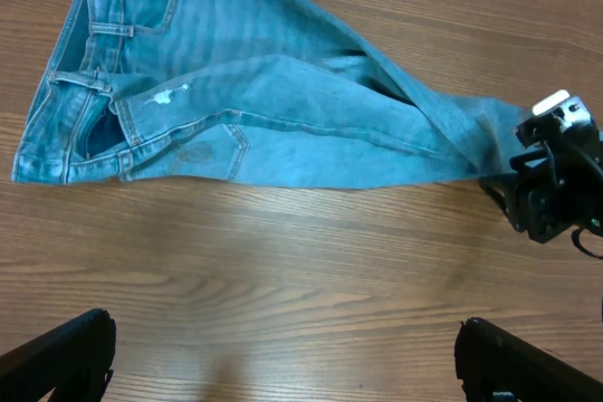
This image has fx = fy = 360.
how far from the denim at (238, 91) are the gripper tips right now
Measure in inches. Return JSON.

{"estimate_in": 13.8}

